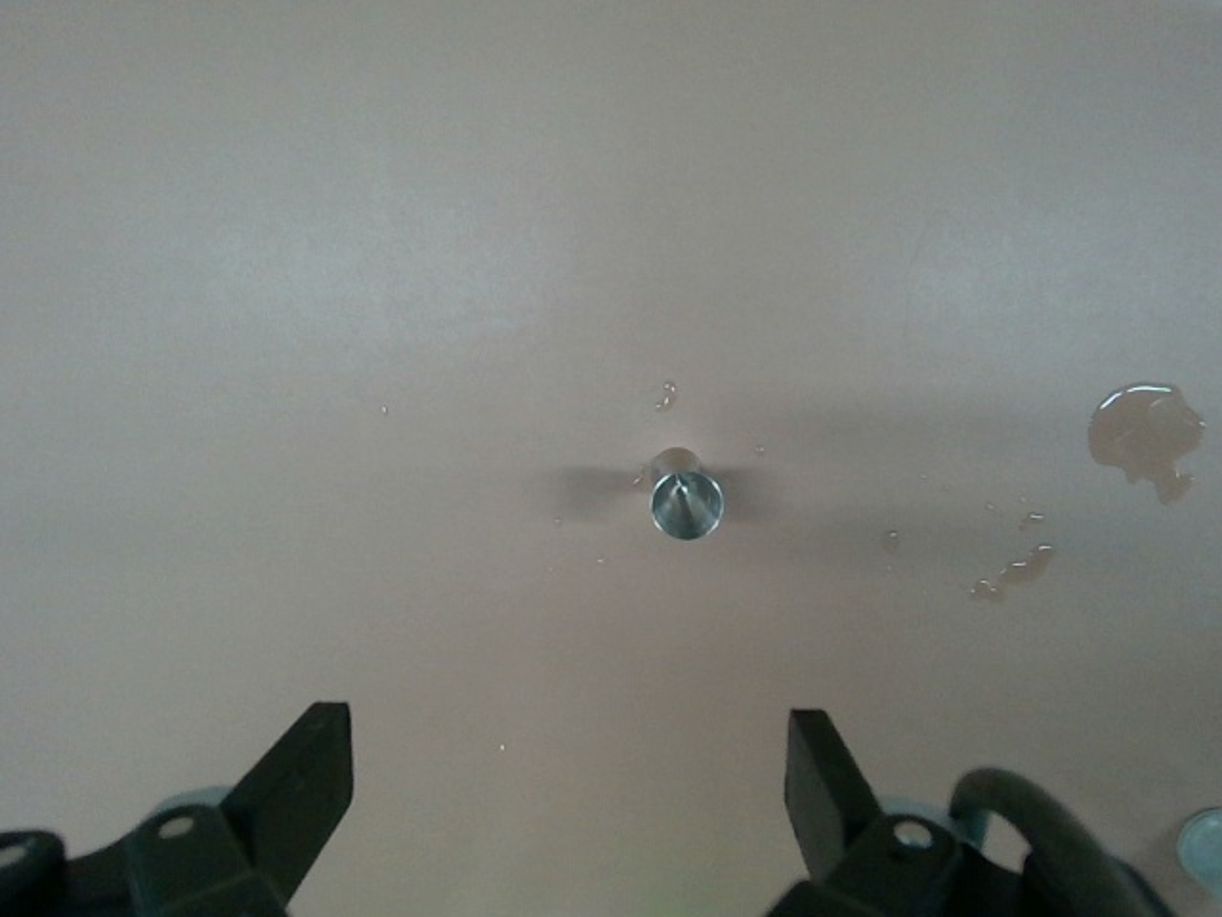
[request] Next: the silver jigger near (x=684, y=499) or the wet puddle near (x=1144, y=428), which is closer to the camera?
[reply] silver jigger
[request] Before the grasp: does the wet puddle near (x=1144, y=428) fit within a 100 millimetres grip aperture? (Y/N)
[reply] Y
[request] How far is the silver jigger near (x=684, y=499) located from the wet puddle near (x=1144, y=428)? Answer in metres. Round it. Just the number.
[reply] 0.40
